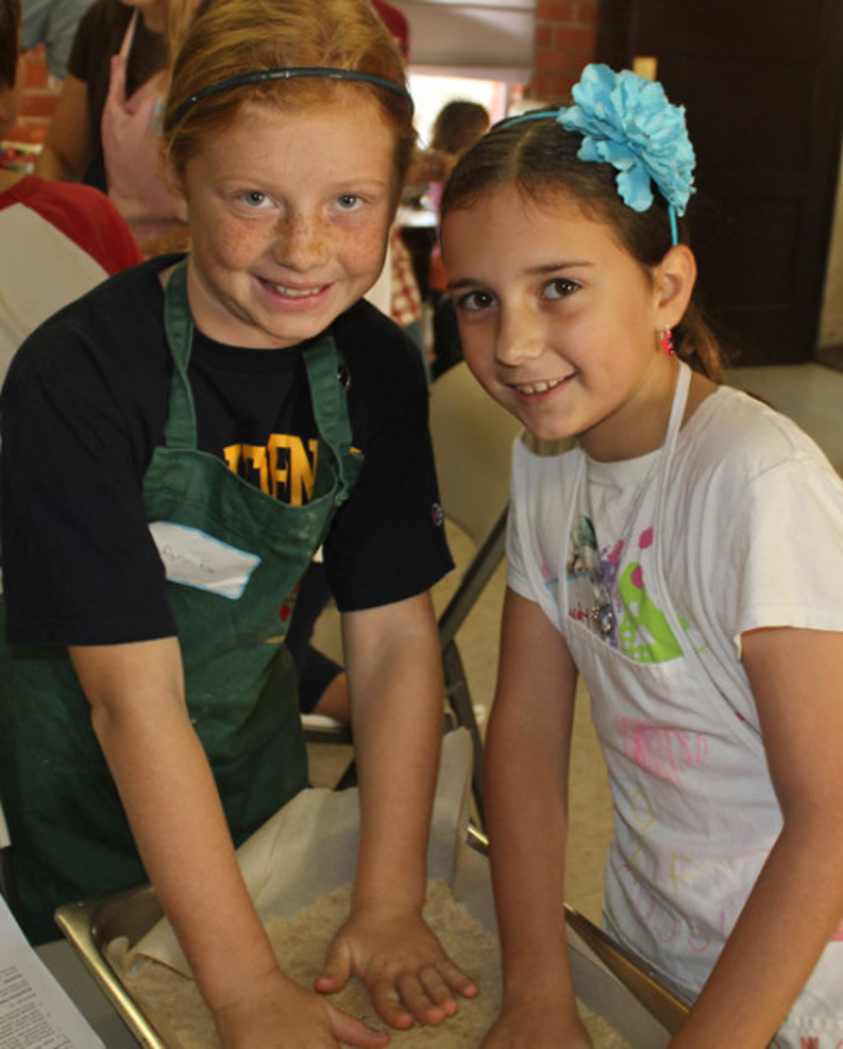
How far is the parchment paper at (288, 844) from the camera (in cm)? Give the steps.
Edge pixels: (131, 949), (469, 811)
Real size ≈ 30.0 cm
Size in pixels = √((469 - 131)² + (949 - 811)²) = 365 px
Focal length ≈ 1150 px
Depth = focal length × real size / size in pixels = 1150 × 30.0 / 365 = 94.5 cm
